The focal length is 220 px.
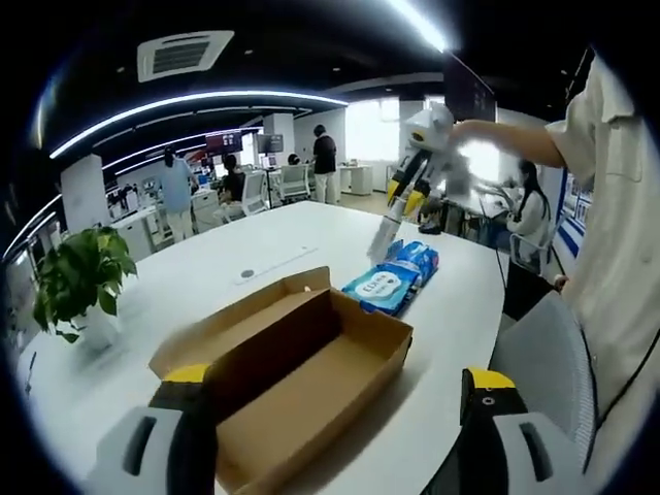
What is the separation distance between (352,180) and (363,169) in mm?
386

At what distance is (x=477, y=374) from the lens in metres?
0.088

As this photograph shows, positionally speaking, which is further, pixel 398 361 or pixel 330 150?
pixel 330 150

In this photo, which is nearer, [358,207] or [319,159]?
[319,159]

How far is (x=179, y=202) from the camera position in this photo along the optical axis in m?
1.990

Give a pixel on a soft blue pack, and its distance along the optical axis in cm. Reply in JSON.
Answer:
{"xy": [394, 276], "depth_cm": 46.7}

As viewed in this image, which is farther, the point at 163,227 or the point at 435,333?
the point at 163,227

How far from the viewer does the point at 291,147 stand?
539.6cm

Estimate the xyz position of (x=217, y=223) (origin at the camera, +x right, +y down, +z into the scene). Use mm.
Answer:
(-1633, -602, 2502)

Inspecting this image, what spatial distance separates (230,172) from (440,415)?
284.6 cm

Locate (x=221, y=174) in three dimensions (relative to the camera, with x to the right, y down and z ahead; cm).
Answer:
(-171.0, -134.7, 256.6)

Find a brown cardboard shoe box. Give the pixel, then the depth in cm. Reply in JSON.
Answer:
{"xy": [298, 381], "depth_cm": 29.5}

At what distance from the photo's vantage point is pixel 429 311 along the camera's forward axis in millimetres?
425

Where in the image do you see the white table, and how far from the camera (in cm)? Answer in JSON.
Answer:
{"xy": [206, 278], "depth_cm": 55.5}

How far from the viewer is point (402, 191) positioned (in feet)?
1.169

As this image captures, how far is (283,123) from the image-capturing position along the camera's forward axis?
4.885 metres

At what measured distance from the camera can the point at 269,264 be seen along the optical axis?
616 millimetres

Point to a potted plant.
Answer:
(81,278)

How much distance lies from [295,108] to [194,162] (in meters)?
3.140

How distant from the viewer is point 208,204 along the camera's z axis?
244.0 cm

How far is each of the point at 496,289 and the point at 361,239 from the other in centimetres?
47.4
